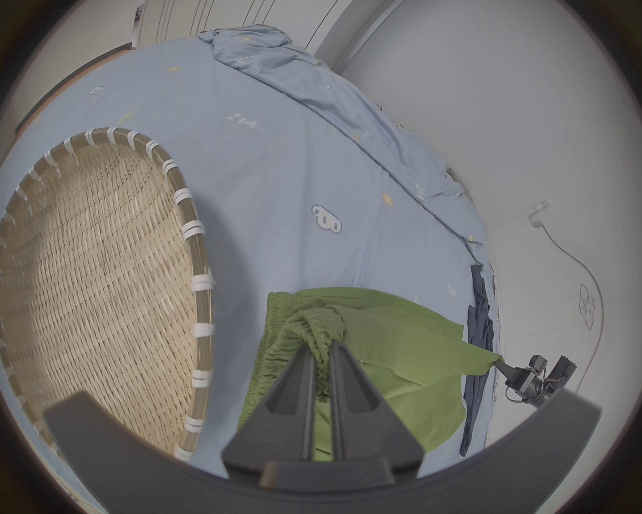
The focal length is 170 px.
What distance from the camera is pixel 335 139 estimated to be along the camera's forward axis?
341 millimetres

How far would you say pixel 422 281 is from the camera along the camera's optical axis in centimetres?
33.1

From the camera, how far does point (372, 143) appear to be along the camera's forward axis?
396 mm

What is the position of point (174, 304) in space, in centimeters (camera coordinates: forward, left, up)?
(11.7, 12.5, -4.0)

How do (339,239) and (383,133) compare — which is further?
(383,133)

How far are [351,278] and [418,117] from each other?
57.10 inches

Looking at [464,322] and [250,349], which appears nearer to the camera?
[250,349]

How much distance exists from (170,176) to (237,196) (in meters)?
0.104

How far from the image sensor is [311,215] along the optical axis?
0.236 m

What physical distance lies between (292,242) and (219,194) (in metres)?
0.105

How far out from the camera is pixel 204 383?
2.58 inches

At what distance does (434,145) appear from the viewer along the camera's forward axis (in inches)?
41.96

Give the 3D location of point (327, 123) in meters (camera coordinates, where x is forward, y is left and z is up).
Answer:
(0.354, -0.015, 0.323)

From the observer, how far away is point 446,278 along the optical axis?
15.90 inches

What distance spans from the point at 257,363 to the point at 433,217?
0.583 m

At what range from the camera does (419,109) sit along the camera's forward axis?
900 millimetres

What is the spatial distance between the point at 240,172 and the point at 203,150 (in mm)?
65

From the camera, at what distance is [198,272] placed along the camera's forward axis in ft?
0.271

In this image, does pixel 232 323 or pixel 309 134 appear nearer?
pixel 232 323

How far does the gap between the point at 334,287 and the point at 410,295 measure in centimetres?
17.7

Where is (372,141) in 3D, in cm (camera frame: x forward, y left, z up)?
(39.6, -13.7, 30.8)

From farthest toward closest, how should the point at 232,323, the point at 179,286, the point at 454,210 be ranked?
the point at 454,210, the point at 232,323, the point at 179,286

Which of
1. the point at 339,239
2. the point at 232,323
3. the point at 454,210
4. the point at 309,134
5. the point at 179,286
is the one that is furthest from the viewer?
the point at 454,210
